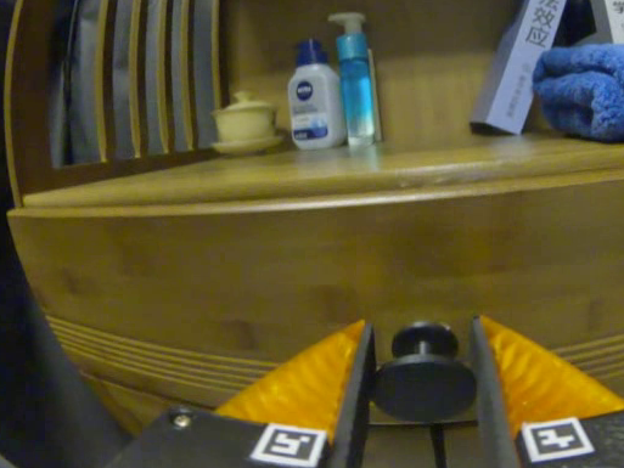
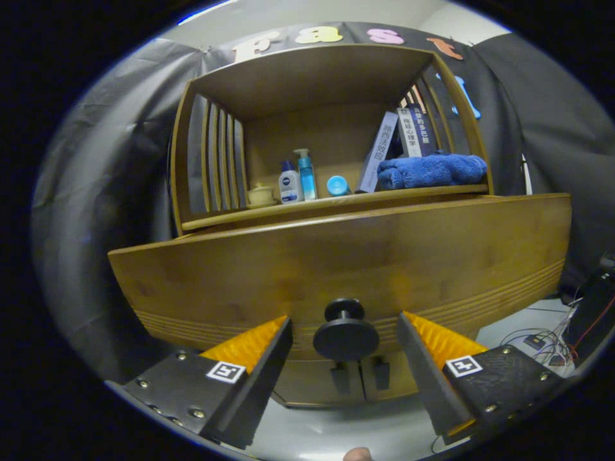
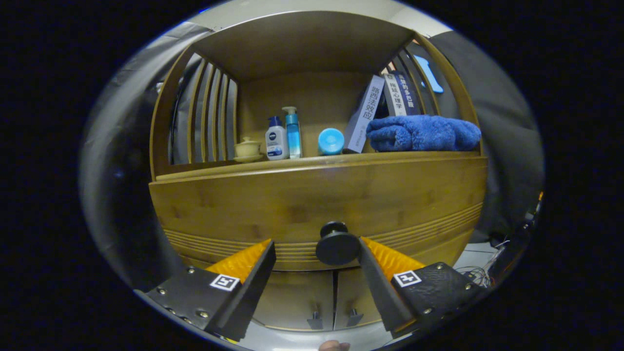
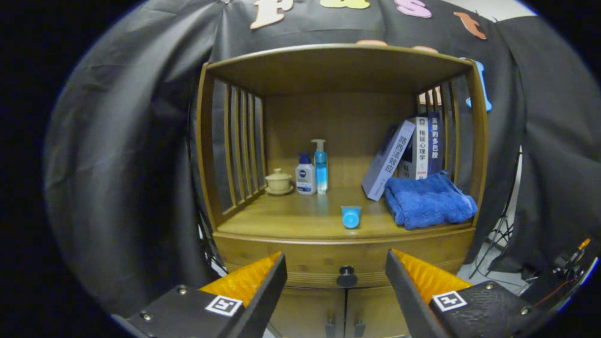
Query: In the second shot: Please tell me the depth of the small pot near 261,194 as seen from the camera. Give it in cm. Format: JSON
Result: {"value_cm": 55.6}
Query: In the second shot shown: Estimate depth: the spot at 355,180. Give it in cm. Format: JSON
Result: {"value_cm": 61.8}
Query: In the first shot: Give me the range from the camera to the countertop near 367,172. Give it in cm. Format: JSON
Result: {"value_cm": 16.1}
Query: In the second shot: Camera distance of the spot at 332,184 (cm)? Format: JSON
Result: {"value_cm": 30.8}
